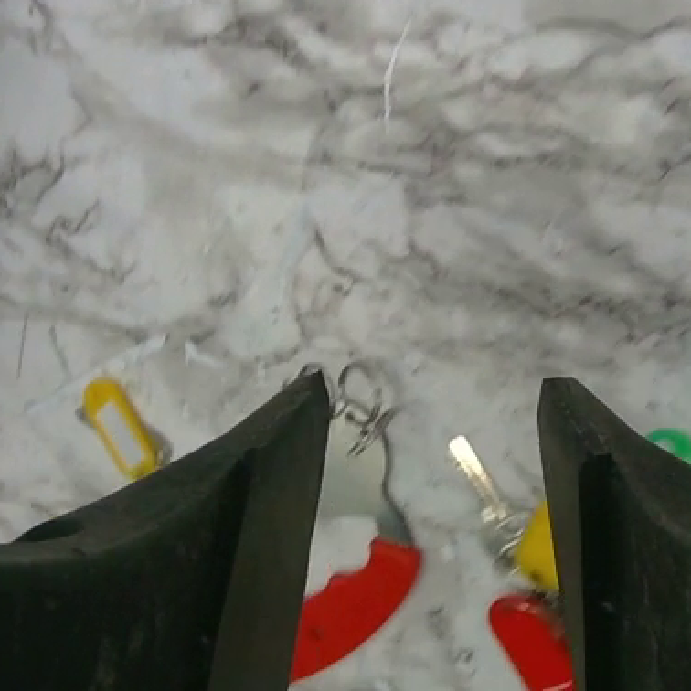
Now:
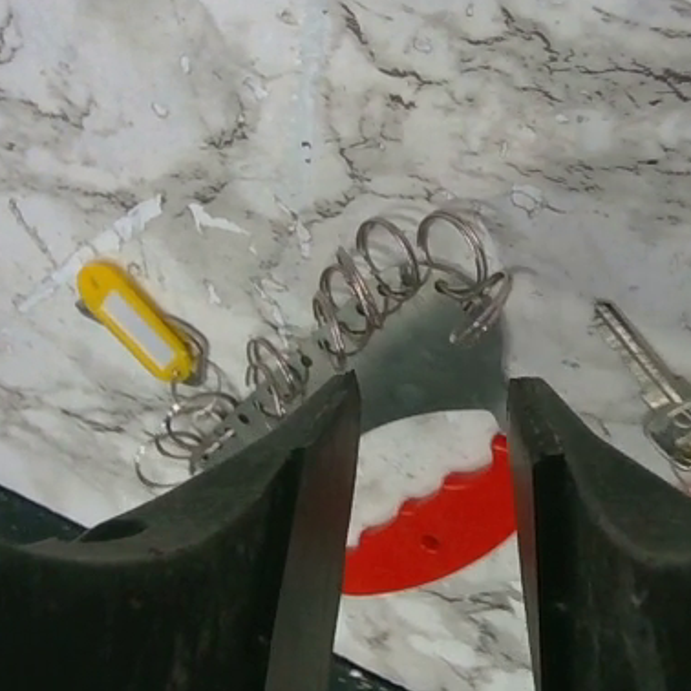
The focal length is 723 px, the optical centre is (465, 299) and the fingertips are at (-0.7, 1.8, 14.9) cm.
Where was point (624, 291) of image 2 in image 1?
[470, 431]
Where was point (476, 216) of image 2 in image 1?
[379, 370]
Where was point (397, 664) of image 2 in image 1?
out of view
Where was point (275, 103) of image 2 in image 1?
[260, 281]
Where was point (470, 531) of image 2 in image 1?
[346, 627]
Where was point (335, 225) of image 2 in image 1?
[284, 367]
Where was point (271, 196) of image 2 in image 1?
[245, 343]
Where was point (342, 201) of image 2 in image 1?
[292, 351]
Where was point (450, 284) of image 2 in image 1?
[356, 416]
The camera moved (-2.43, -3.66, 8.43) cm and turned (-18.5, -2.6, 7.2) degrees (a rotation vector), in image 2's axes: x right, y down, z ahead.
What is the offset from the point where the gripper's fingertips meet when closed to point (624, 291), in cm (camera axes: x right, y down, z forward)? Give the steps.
Same point in image 1: (470, 431)
Lens distortion: small
Without the rotation = (470, 431) rotated by (18.5, 2.6, -7.2) degrees = (505, 192)
Disparity in x = 505 − 624 = -119 px
Pixels from centre = 505 − 465 = 40 px
Depth = (focal length × move right − pixels from centre × move ahead) ÷ disparity = (723 × (-2.43) − 40 × 8.43) ÷ (-119) = (-1756.89 − 337.2) ÷ (-119) = -2094.09 ÷ (-119) = 17.6 cm
Right of the camera = (x − centre x) × depth ÷ focal length = (624 − 465) × 17.6 ÷ 723 = 3.9 cm
Down from the camera = (y − centre y) × depth ÷ focal length = (291 − 299) × 17.6 ÷ 723 = -0.2 cm
Offset = (right, down, depth) − fingertips = (3.9, -0.2, 17.6) − (-0.7, 1.8, 14.9) = (4.6, -2.0, 2.7) cm
If I closed now, would that point be between the fingertips? no
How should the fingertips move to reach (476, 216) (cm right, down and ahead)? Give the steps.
Same point in image 1: (379, 370)
Lens distortion: small
Without the rotation = (379, 370) rotated by (18.5, 2.6, -7.2) degrees = (406, 143)
Disparity in y = 143 − 216 = -73 px
Pixels from centre = 143 − 299 = -156 px
Depth = (focal length × move down − pixels from centre × move ahead) ÷ disparity = (723 × (-3.66) − (-156) × 8.43) ÷ (-73) = (-2646.18 − (-1315.08)) ÷ (-73) = -1331.1 ÷ (-73) = 18.2 cm
Right of the camera = (x − centre x) × depth ÷ focal length = (476 − 465) × 18.2 ÷ 723 = 0.3 cm
Down from the camera = (y − centre y) × depth ÷ focal length = (216 − 299) × 18.2 ÷ 723 = -2.1 cm
Offset = (right, down, depth) − fingertips = (0.3, -2.1, 18.2) − (-0.7, 1.8, 14.9) = (1.0, -3.9, 3.3) cm
If I closed now, would that point be between the fingertips? no
